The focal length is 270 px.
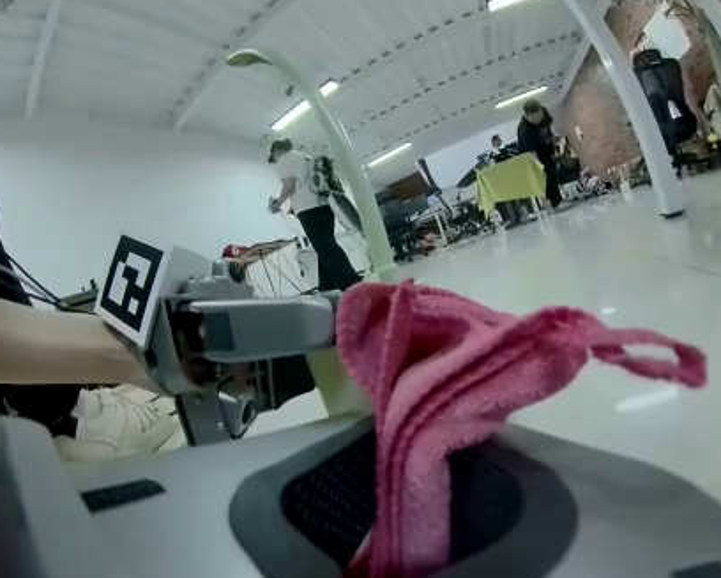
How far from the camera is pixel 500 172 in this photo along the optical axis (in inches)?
93.43

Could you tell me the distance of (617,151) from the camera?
2850 millimetres

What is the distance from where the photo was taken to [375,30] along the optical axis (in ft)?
8.161

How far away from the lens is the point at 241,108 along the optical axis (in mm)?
3277

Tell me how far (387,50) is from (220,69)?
85.53 inches

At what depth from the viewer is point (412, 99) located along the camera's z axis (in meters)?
4.250

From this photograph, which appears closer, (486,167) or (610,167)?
(486,167)

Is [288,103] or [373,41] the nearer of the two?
[373,41]

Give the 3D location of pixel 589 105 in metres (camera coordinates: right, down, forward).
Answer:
(4.017, -3.386, 3.115)

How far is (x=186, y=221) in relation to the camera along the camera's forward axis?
3.006m

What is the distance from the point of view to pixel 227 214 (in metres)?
3.486

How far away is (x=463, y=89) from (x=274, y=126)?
11.904 ft

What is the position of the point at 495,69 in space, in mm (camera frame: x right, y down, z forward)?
(2313, -4035, 3581)

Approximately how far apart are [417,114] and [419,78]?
3.947ft

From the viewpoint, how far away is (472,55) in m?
3.166

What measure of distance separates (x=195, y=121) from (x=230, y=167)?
32.60 inches

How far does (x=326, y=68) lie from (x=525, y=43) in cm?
328.3

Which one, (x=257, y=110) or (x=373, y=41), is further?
(x=257, y=110)

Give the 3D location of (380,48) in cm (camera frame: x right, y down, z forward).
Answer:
(14.7, -321.7, 282.7)

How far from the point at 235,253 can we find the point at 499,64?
526.7 centimetres

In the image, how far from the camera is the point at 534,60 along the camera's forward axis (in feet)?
10.781
